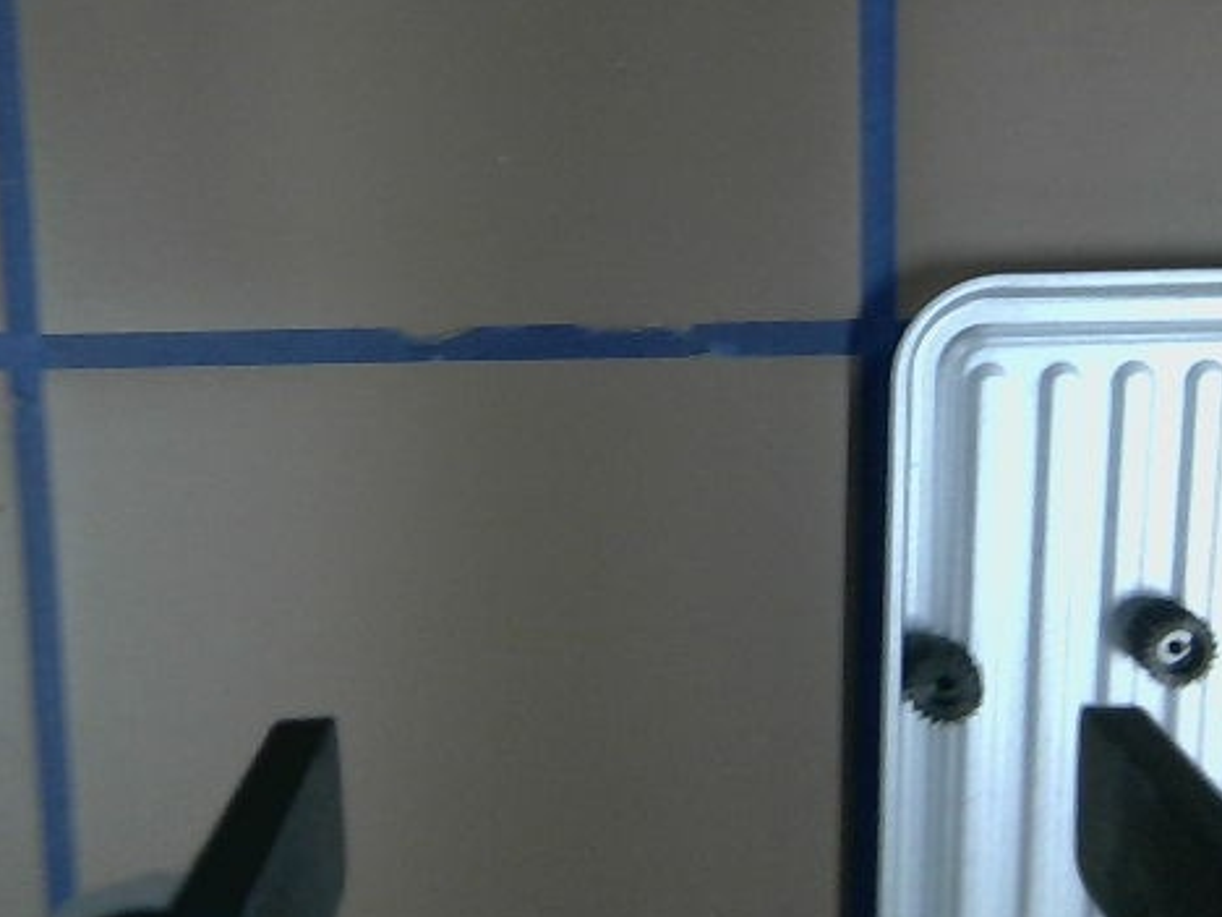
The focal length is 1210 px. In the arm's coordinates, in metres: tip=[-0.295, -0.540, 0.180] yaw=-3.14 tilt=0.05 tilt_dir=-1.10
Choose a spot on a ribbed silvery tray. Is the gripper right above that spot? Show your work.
Ribbed silvery tray: pixel (1218, 440)
Spot straight below the gripper: (668, 459)
Gap right in the image ~ 0.153 m
Gap up in the image ~ 0.003 m
Image right, in the arm's axes = (cos(yaw), sin(yaw)) = (cos(-3.14), sin(-3.14)) = (-1.000, -0.002)
Image up, in the arm's axes = (-sin(yaw), cos(yaw)) = (0.002, -1.000)
Move = gap right * image right + gap up * image up = 0.153 * (-1.000, -0.002) + 0.003 * (0.002, -1.000) = (-0.153, -0.003) m
New position = tip + move = (-0.295, -0.540) + (-0.153, -0.003) = (-0.448, -0.543) m
Length of the move = sqrt((-0.153)**2 + (-0.003)**2) = 0.153 m
Lined up (within 0.02 m)? 0.153 >= 0.02, so no
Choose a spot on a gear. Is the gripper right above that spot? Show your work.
Gear: pixel (938, 670)
Spot straight below the gripper: (668, 459)
Gap right in the image ~ 0.073 m
Gap up in the image ~ -0.058 m
Image right, in the arm's axes = (cos(yaw), sin(yaw)) = (cos(-3.14), sin(-3.14)) = (-1.000, -0.002)
Image up, in the arm's axes = (-sin(yaw), cos(yaw)) = (0.002, -1.000)
Move = gap right * image right + gap up * image up = 0.073 * (-1.000, -0.002) + (-0.058) * (0.002, -1.000) = (-0.073, 0.058) m
New position = tip + move = (-0.295, -0.540) + (-0.073, 0.058) = (-0.368, -0.482) m
Length of the move = sqrt((-0.073)**2 + 0.058**2) = 0.093 m
Lined up (within 0.02 m)? 0.093 >= 0.02, so no
